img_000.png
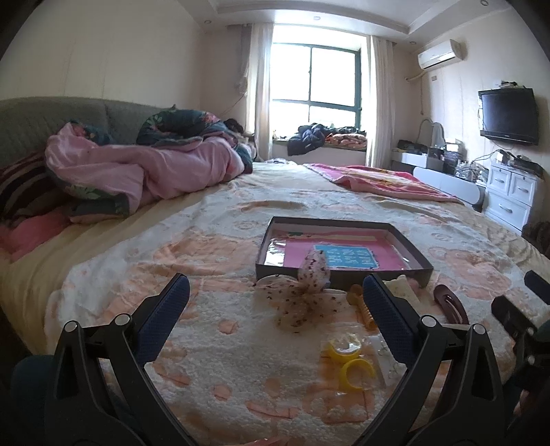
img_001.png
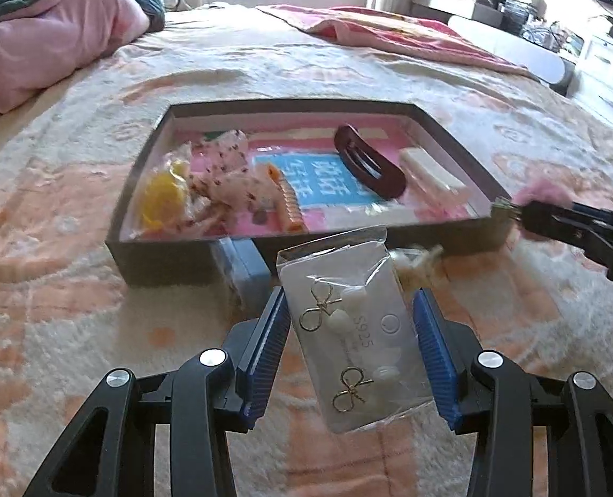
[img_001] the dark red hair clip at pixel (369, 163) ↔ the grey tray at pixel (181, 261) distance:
18.8 cm
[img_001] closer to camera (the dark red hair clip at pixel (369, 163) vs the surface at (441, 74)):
the dark red hair clip at pixel (369, 163)
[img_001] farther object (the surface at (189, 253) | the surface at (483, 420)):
the surface at (189, 253)
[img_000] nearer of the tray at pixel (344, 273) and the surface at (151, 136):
the tray at pixel (344, 273)
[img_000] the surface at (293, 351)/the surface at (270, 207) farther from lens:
the surface at (270, 207)
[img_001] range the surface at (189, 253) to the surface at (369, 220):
12.6 cm
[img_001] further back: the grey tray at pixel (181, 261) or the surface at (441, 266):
the surface at (441, 266)
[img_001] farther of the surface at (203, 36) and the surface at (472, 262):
the surface at (203, 36)
